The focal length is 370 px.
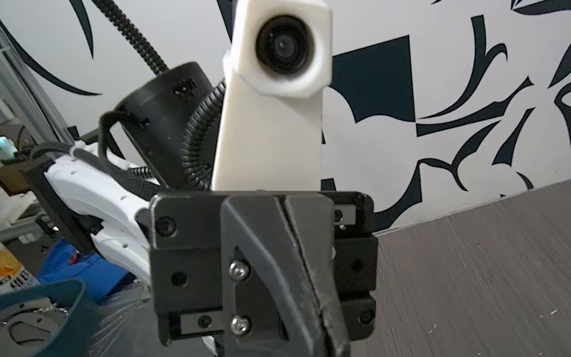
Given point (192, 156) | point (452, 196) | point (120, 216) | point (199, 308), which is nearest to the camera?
point (199, 308)

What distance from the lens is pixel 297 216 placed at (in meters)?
0.14

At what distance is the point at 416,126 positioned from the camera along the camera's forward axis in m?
0.65

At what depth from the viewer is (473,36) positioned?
58.7cm

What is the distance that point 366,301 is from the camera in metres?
0.17

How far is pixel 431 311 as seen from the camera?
0.50 metres

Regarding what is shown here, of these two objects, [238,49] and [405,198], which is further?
[405,198]

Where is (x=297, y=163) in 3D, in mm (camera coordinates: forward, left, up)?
(172, -6, 5)

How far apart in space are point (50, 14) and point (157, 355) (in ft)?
1.52

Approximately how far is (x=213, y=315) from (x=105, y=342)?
590 mm

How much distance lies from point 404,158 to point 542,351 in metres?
0.38

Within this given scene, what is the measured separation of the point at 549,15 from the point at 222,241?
670mm

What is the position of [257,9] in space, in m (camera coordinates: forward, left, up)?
(0.138, 0.008, 0.052)

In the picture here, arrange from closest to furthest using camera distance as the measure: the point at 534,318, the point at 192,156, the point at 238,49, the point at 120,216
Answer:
the point at 238,49, the point at 192,156, the point at 120,216, the point at 534,318

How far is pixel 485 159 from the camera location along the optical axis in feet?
2.25

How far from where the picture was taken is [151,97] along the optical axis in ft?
0.74

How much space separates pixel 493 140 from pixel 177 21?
55.8 cm

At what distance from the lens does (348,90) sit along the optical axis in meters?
0.63

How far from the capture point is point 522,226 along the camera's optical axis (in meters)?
0.57

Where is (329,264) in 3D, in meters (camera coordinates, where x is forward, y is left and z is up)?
(0.119, -0.015, -0.027)

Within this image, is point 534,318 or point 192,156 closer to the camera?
point 192,156

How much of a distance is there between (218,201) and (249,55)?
0.05 metres

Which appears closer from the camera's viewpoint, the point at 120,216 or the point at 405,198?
the point at 120,216
